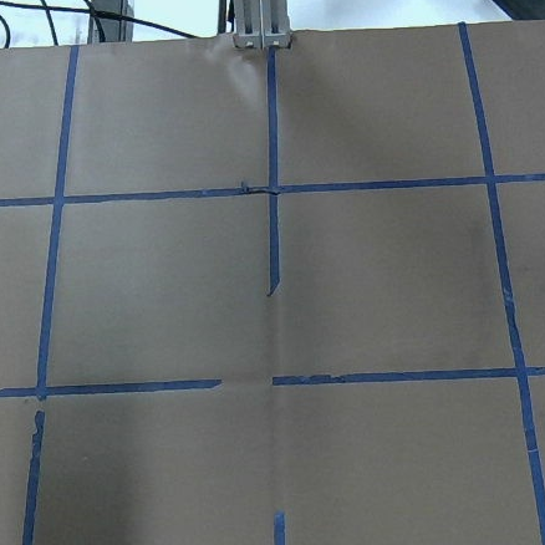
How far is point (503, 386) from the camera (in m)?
0.867
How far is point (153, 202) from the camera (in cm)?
98.6
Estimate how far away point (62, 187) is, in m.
0.998
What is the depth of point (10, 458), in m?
0.867
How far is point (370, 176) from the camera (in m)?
0.985
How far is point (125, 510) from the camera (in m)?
0.835
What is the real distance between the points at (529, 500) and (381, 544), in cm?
14.7
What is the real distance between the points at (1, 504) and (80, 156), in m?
0.422
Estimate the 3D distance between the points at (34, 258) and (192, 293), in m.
0.182
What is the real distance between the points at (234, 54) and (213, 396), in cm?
45.5
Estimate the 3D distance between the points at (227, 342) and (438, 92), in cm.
41.1
